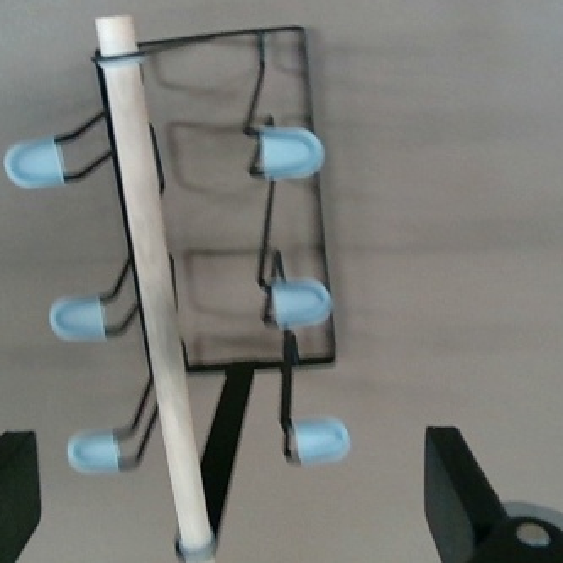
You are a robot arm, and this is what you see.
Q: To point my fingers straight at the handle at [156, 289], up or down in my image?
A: up
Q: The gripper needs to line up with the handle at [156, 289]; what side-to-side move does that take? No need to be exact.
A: 0.04 metres to the left
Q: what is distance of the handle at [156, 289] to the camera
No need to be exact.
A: 0.26 metres
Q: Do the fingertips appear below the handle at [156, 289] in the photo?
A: yes
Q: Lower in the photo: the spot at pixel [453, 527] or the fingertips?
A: the spot at pixel [453, 527]
